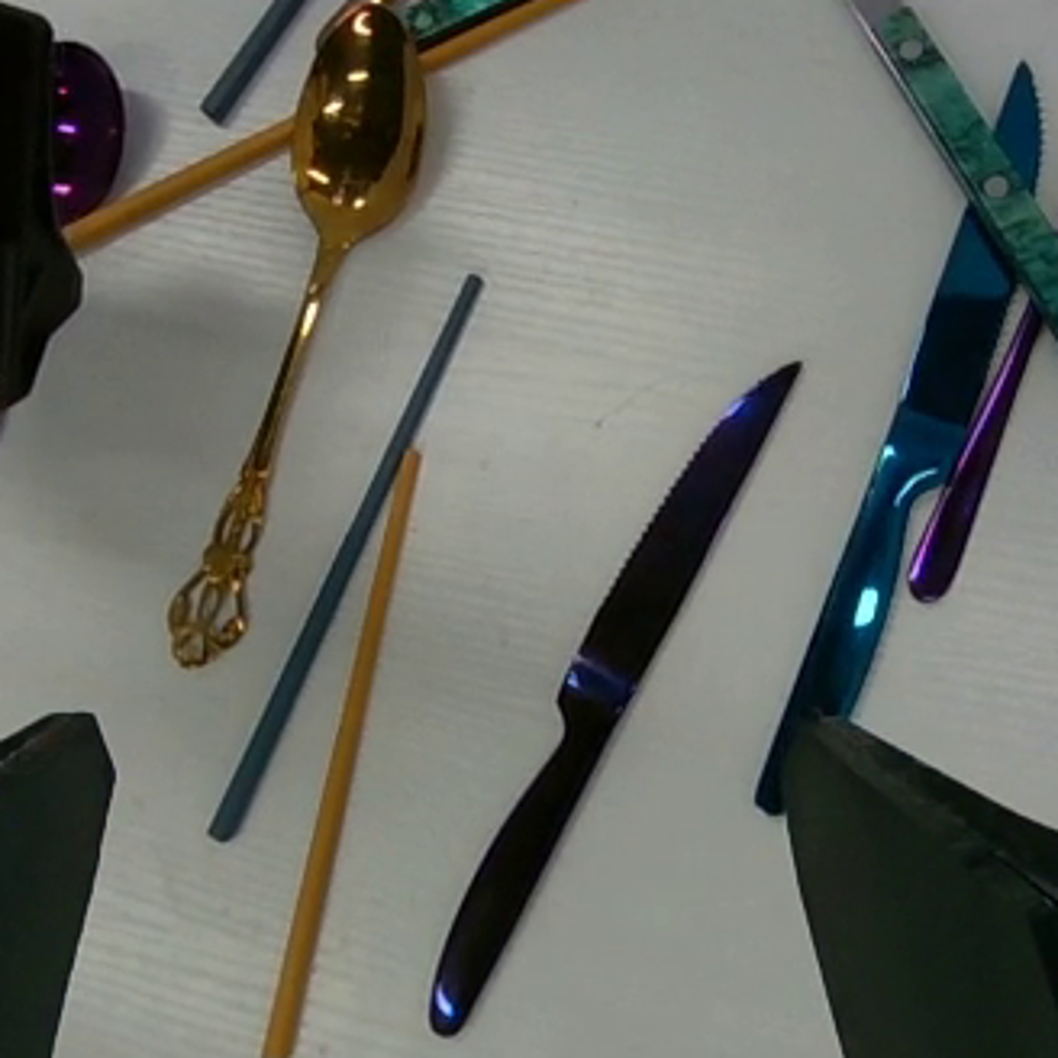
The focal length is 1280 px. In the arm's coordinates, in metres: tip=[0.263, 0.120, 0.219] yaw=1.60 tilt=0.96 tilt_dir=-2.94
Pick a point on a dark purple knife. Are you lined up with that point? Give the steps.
Dark purple knife: pixel (604, 669)
Spot straight below the gripper: (634, 699)
Gap right in the image ≈ -0.008 m
Gap up in the image ≈ 0.008 m
Image right, in the arm's axes = (cos(yaw), sin(yaw)) = (cos(1.60), sin(1.60)) = (-0.029, 1.000)
Image up, in the arm's axes = (-sin(yaw), cos(yaw)) = (-1.000, -0.029)
Move = gap right × image right + gap up × image up = -0.008 × (-0.029, 1.000) + 0.008 × (-1.000, -0.029) = (-0.008, -0.008) m
Target = tip + move = (0.263, 0.120) + (-0.008, -0.008) = (0.255, 0.112) m
Distance to move = √((-0.008)² + (-0.008)²) = 0.011 m
Lined up (within 0.02 m)? 0.011 < 0.02, so yes
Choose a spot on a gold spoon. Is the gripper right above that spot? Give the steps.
Gold spoon: pixel (317, 217)
Spot straight below the gripper: (634, 699)
Gap right in the image ≈ -0.090 m
Gap up in the image ≈ 0.145 m
Image right, in the arm's axes = (cos(yaw), sin(yaw)) = (cos(1.60), sin(1.60)) = (-0.029, 1.000)
Image up, in the arm's axes = (-sin(yaw), cos(yaw)) = (-1.000, -0.029)
Move = gap right × image right + gap up × image up = -0.090 × (-0.029, 1.000) + 0.145 × (-1.000, -0.029) = (-0.142, -0.094) m
Target = tip + move = (0.263, 0.120) + (-0.142, -0.094) = (0.121, 0.026) m
Distance to move = √((-0.142)² + (-0.094)²) = 0.170 m
Lined up (within 0.02 m)? 0.170 ≥ 0.02, so no
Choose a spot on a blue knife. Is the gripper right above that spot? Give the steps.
Blue knife: pixel (875, 533)
Spot straight below the gripper: (634, 699)
Gap right in the image ≈ 0.066 m
Gap up in the image ≈ 0.044 m
Image right, in the arm's axes = (cos(yaw), sin(yaw)) = (cos(1.60), sin(1.60)) = (-0.029, 1.000)
Image up, in the arm's axes = (-sin(yaw), cos(yaw)) = (-1.000, -0.029)
Move = gap right × image right + gap up × image up = 0.066 × (-0.029, 1.000) + 0.044 × (-1.000, -0.029) = (-0.046, 0.065) m
Target = tip + move = (0.263, 0.120) + (-0.046, 0.065) = (0.217, 0.185) m
Distance to move = √((-0.046)² + 0.065²) = 0.080 m
Lined up (within 0.02 m)? 0.080 ≥ 0.02, so no
